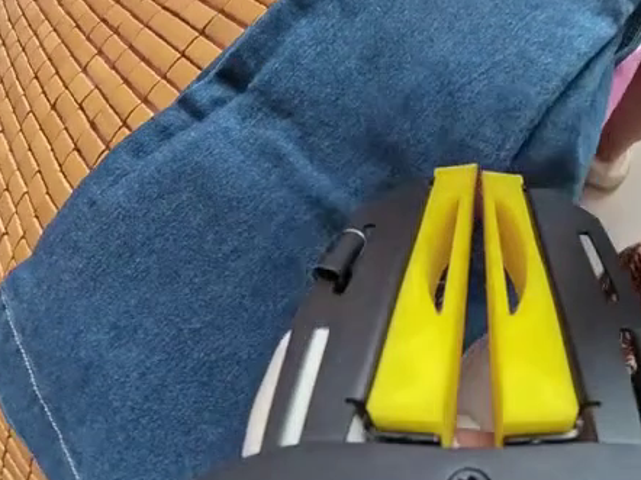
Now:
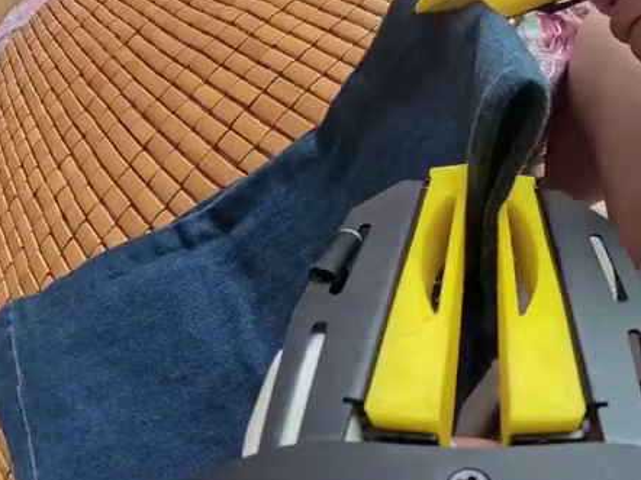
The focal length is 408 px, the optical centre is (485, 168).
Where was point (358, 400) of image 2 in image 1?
on the gripper
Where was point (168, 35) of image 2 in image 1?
out of view
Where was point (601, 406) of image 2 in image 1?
on the gripper
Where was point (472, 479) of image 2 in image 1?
on the gripper
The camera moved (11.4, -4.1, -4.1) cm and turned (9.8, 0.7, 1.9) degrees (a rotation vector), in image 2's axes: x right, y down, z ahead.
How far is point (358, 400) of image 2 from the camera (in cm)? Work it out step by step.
In image 1: it moves with the camera, so can't triangulate
Depth by eye ≈ 6.1 cm
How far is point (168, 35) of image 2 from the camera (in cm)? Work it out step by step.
In image 1: out of view, so can't triangulate
Depth by eye ≈ 44.0 cm
